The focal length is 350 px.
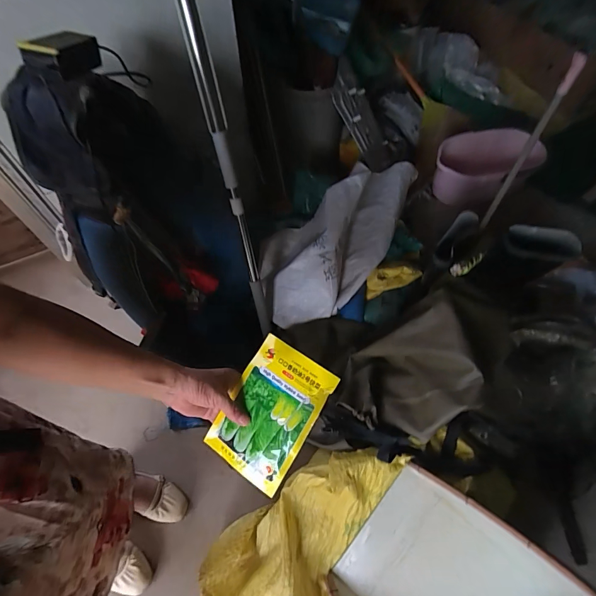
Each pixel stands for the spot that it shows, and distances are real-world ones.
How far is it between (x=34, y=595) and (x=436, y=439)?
2.521ft

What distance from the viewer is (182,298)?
2.796 ft

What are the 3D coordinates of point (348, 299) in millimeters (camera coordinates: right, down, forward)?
(150, 5, 1041)

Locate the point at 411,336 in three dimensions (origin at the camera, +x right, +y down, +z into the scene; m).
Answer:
(0.258, 0.089, 0.802)

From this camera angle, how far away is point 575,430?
0.945m

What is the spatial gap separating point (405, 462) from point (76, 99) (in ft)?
2.985

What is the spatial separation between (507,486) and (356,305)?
1.902 feet

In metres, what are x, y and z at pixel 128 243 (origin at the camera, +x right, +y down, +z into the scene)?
(-0.348, -0.112, 0.722)

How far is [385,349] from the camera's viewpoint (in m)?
0.842

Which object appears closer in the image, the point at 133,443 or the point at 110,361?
the point at 110,361

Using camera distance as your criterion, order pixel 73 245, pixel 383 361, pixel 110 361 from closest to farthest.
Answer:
pixel 110 361 → pixel 73 245 → pixel 383 361

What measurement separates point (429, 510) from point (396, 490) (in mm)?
77

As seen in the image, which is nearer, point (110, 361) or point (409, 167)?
point (110, 361)

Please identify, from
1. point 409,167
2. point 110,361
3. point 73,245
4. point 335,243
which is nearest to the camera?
point 110,361

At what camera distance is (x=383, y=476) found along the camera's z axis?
2.543 ft

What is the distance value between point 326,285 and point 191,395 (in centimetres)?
60.4

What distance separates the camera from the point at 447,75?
160.8 centimetres

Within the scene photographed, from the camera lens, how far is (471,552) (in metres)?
0.730

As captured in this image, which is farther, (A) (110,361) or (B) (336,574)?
(B) (336,574)

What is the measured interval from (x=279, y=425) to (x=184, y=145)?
598 mm

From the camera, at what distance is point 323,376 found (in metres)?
0.487

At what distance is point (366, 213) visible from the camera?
3.693 ft

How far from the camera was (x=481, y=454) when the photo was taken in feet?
2.605
